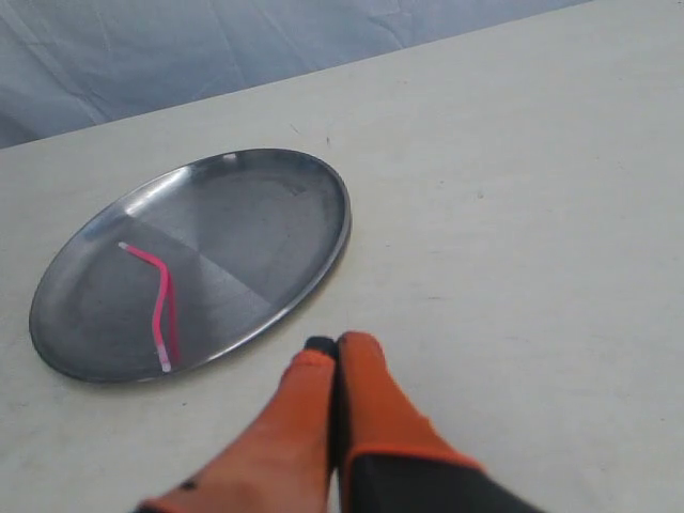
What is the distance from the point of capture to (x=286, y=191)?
1.481ft

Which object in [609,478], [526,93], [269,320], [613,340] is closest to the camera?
[609,478]

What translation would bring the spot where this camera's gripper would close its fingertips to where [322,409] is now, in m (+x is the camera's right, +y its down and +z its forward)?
(-0.002, -0.004, -0.036)

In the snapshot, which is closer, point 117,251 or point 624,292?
point 624,292

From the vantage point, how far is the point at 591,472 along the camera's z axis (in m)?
0.23

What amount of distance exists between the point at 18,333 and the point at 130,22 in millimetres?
500

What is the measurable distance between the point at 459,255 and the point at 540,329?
7.6cm

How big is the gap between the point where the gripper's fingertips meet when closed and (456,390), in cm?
17.2

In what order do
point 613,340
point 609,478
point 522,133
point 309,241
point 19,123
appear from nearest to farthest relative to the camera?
point 609,478, point 613,340, point 309,241, point 522,133, point 19,123

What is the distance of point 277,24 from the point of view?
721 mm

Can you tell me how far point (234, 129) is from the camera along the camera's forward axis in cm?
58.5

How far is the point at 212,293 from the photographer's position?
0.38 m

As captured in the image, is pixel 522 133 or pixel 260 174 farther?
pixel 260 174

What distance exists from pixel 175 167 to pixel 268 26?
0.28m

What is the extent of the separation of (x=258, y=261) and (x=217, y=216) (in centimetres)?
8.2

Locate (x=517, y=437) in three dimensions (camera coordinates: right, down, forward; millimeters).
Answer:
(82, 95, 247)

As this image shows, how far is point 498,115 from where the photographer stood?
46.0 cm

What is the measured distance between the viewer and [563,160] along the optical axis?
1.281 ft

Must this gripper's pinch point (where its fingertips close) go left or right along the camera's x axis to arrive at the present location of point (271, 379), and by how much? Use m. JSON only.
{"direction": "left", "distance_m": 0.040}

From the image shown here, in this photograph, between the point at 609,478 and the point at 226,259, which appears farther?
the point at 226,259

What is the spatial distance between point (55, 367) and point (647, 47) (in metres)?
0.55

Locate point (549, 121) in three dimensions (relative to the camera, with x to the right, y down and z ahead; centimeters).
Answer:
(17.1, -9.2, 43.2)

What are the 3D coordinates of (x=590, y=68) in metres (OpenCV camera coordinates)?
(0.224, -0.149, 0.477)

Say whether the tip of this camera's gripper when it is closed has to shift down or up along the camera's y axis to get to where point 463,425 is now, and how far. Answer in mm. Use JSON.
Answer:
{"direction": "down", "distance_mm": 62}

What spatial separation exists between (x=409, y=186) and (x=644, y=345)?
204 mm

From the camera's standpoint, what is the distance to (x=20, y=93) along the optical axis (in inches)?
32.79

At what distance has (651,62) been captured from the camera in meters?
0.46
